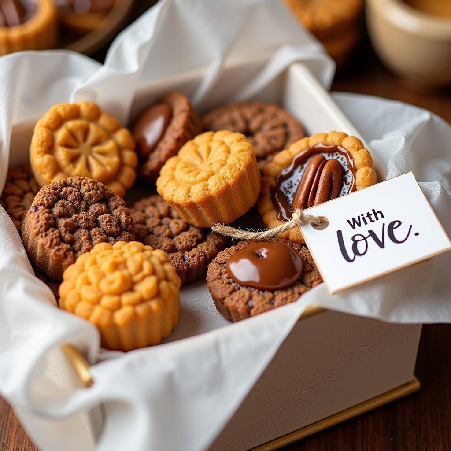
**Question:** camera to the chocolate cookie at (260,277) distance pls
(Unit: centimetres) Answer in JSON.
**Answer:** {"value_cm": 37.7}

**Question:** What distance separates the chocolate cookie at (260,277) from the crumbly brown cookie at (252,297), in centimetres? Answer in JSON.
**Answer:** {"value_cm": 0.9}

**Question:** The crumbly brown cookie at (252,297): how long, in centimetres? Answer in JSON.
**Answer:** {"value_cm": 4.8}

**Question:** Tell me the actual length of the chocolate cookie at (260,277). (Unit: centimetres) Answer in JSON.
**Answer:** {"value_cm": 4.7}

